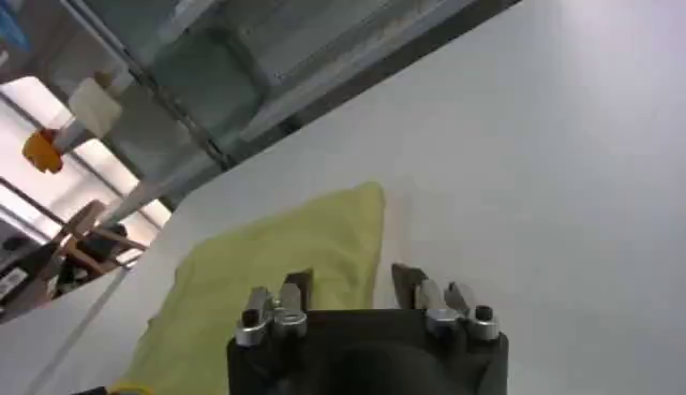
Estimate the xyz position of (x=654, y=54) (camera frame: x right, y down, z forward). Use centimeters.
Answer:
(20.3, -9.9, 23.3)

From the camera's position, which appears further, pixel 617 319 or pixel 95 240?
pixel 95 240

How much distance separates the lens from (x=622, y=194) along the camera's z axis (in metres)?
0.178

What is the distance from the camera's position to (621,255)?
15.9cm

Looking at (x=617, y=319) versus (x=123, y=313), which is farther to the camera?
(x=123, y=313)

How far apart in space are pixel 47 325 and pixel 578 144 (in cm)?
87.0

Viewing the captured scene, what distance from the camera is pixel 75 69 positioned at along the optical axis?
155.2cm

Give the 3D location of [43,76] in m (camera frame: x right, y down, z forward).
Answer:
(-1.385, -0.581, 1.600)

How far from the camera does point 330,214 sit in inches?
12.20

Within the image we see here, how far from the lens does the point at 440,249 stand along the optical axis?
225 millimetres

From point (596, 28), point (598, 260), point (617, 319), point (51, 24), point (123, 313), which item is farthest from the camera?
point (51, 24)

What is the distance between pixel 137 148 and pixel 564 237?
77.68 inches

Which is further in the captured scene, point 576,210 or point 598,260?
point 576,210

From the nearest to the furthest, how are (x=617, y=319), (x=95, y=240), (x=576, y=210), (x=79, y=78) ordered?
1. (x=617, y=319)
2. (x=576, y=210)
3. (x=79, y=78)
4. (x=95, y=240)

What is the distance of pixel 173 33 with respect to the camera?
3.341 feet

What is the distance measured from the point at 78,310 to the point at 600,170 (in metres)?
0.756

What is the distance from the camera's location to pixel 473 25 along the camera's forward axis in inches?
45.24

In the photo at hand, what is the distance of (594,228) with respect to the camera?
0.175 metres

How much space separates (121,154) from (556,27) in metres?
1.985

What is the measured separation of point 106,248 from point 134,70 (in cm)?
183.5

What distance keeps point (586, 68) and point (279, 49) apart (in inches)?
49.15

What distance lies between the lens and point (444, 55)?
443mm

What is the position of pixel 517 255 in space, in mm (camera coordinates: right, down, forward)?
(91, 28, 190)
